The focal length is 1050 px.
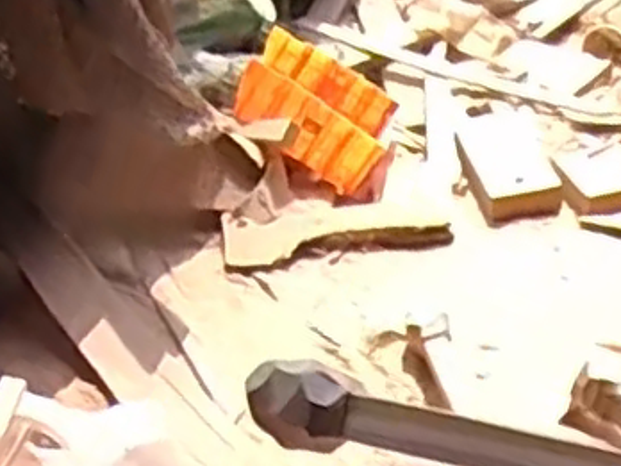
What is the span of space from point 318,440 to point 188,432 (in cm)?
67.1

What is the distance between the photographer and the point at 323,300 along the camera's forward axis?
1.323 metres

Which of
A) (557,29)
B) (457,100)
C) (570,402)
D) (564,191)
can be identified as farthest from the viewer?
(557,29)

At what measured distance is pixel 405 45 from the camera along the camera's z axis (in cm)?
178.7

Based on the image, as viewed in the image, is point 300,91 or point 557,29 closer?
point 300,91

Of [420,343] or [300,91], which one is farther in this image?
[300,91]

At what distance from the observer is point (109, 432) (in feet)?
3.835

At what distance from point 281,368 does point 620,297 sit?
83.8cm

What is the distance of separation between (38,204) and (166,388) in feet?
1.068

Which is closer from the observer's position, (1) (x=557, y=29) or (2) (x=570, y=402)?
(2) (x=570, y=402)

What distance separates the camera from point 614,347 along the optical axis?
4.002 ft

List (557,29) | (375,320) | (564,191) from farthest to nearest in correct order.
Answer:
(557,29) → (564,191) → (375,320)

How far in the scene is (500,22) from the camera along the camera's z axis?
1.837 meters

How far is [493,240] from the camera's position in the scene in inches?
54.82

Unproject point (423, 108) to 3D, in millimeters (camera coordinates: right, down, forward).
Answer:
(175, -191, 1639)

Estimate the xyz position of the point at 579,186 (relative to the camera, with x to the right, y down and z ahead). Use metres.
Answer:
(0.364, -0.062, 1.429)

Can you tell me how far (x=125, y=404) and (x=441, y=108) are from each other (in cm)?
71.5

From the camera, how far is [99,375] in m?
1.240

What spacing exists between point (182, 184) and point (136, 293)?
0.527ft

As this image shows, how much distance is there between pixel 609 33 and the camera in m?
1.777

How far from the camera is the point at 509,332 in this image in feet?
4.098

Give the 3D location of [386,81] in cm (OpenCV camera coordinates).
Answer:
(12.2, -24.1, 170.6)

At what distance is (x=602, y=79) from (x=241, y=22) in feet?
1.886
